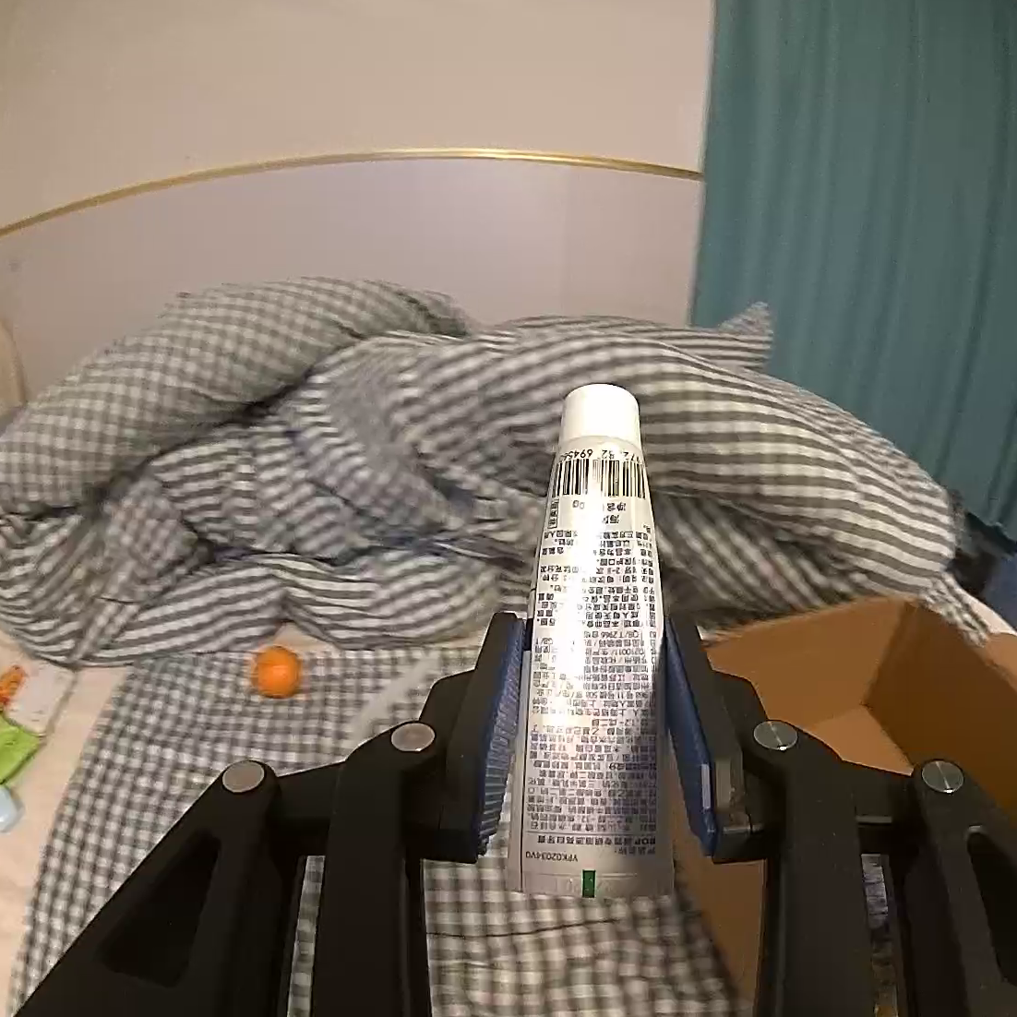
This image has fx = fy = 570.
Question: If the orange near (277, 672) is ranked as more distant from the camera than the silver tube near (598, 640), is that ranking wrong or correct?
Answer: Correct.

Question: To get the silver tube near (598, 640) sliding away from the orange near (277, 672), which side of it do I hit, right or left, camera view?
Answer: Left.

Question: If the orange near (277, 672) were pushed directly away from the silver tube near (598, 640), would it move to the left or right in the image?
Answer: Left.

